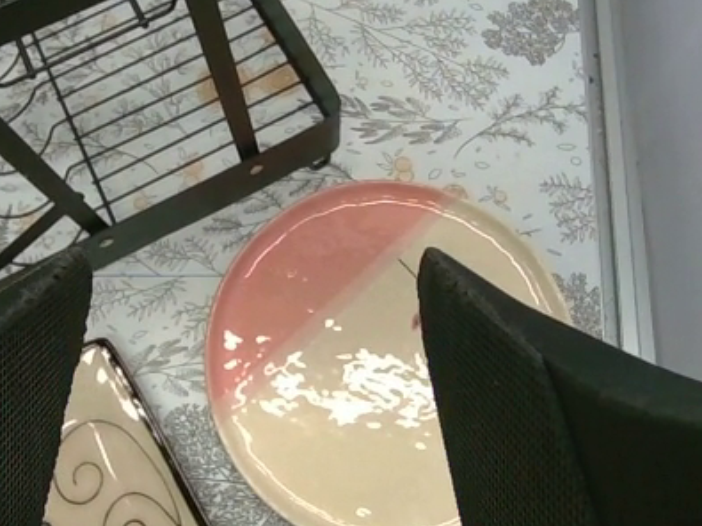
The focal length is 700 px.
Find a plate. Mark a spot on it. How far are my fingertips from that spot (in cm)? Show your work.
Where the fingertips would meet: at (251, 264), depth ≈ 14.9 cm
Plate: at (322, 406), depth ≈ 39.5 cm
Ahead = object depth − fingertip depth = 39.5 − 14.9 = 24.6 cm
Right of the fingertips ≈ 3.8 cm
Down from the fingertips ≈ 11.2 cm
Distance = √(ahead² + right² + down²) = √(24.6² + 3.8² + 11.2²) = 27.3 cm
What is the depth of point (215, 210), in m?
0.437
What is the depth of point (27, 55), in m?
0.487
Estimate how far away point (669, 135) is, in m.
0.425
